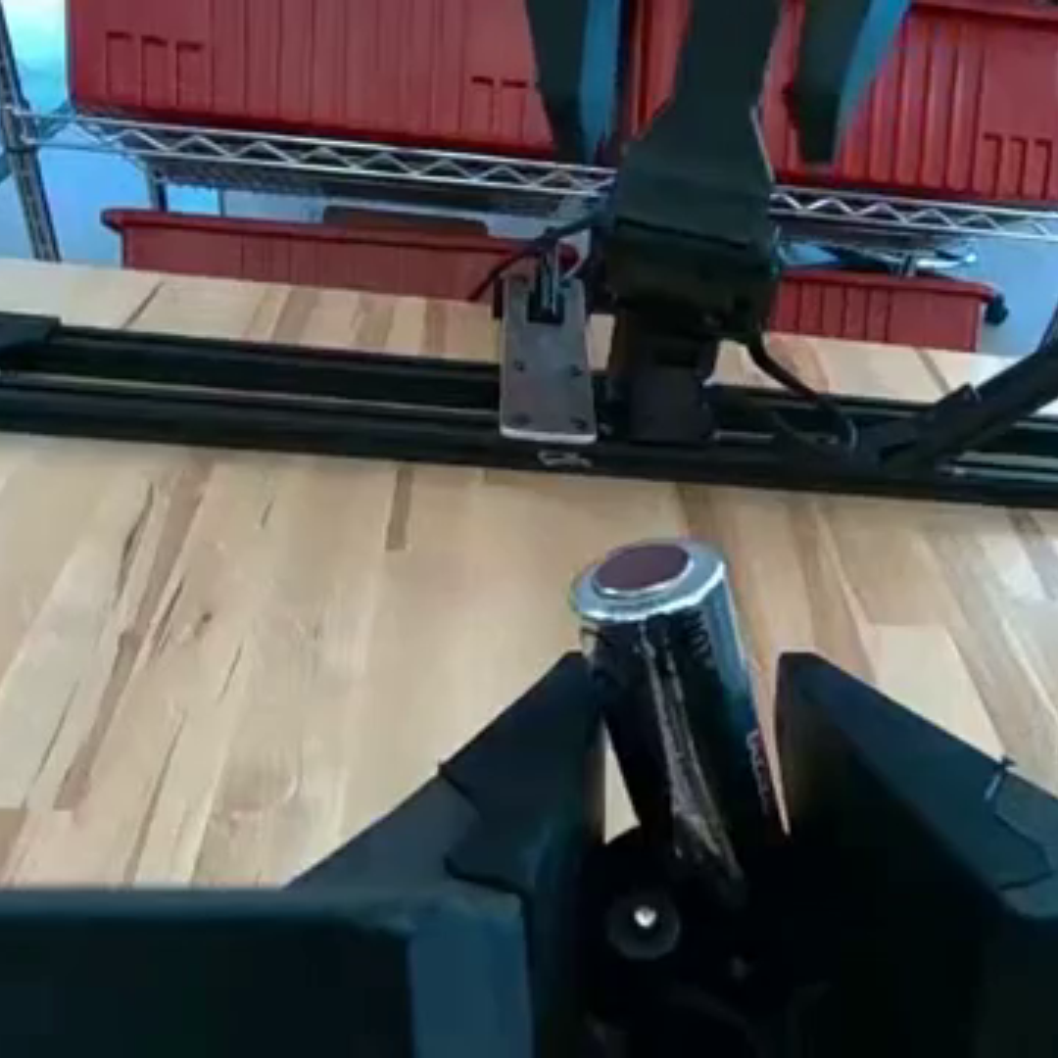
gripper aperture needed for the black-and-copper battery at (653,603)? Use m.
0.014 meters
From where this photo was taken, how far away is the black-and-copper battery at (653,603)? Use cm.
8.7 centimeters
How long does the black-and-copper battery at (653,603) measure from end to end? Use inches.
1.3 inches
